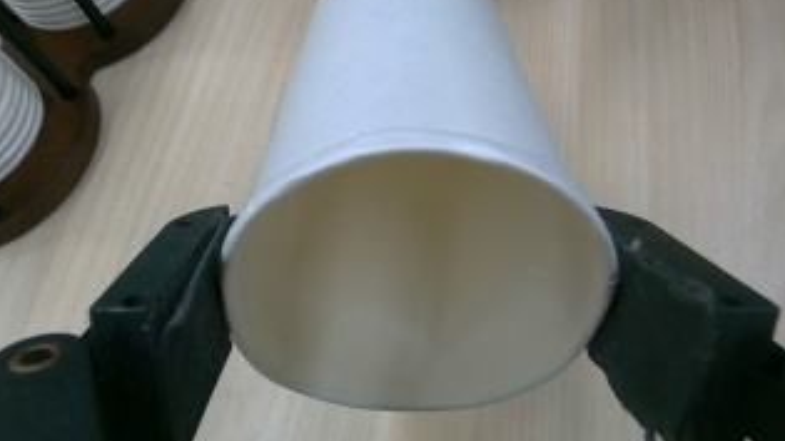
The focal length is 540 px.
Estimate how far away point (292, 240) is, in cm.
7.8
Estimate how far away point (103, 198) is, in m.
0.235
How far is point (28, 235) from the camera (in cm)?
23.2
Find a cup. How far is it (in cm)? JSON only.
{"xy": [419, 255], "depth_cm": 7.9}
